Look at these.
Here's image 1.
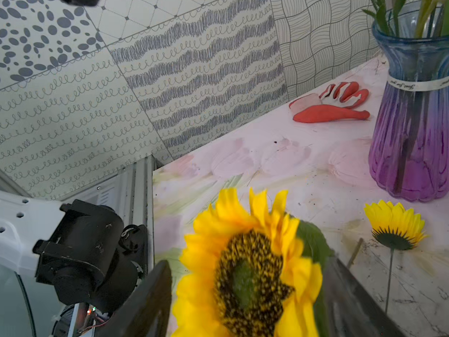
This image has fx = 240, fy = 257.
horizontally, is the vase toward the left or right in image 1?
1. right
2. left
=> 1
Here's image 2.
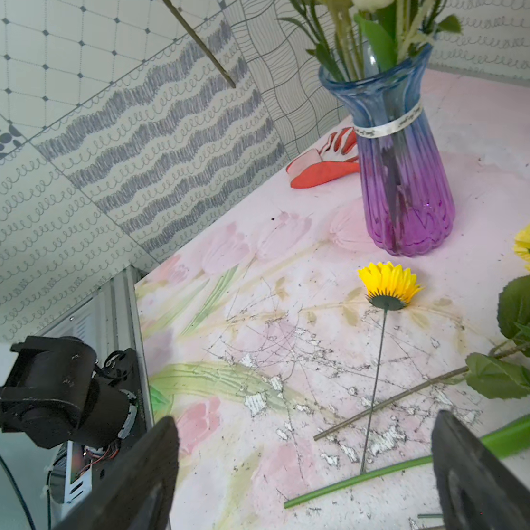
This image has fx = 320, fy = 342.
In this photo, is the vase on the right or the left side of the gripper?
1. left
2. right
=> 2
